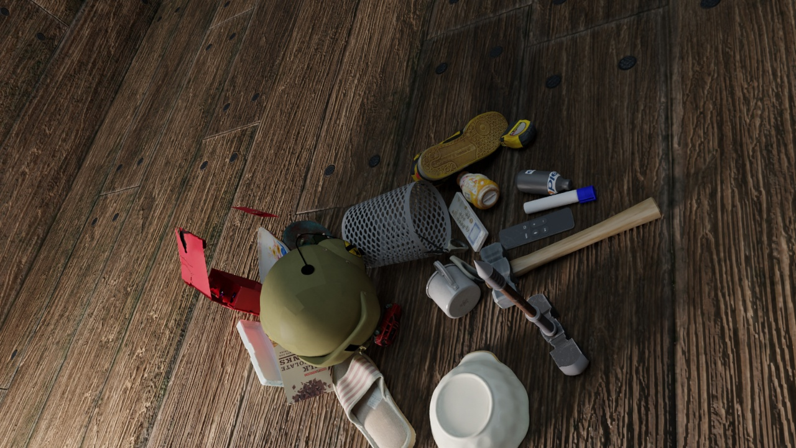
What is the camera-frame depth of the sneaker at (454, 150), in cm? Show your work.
Edge pixels: (414, 180), (506, 120)
Actual size across the view ≈ 24.3 cm
Apparent size = √((506 − 414)² + (180 − 120)²) = 110 px
Focal length ≈ 570 px
Depth = focal length × actual size ÷ apparent size = 570 × 24.3 ÷ 110 = 125.9 cm
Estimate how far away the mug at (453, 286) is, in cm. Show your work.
Edge pixels: (433, 263), (478, 302)
Actual size across the view ≈ 11.2 cm
Apparent size = √((478 − 433)² + (302 − 263)²) = 60 px
Depth = focal length × actual size ÷ apparent size = 570 × 11.2 ÷ 60 = 106.4 cm
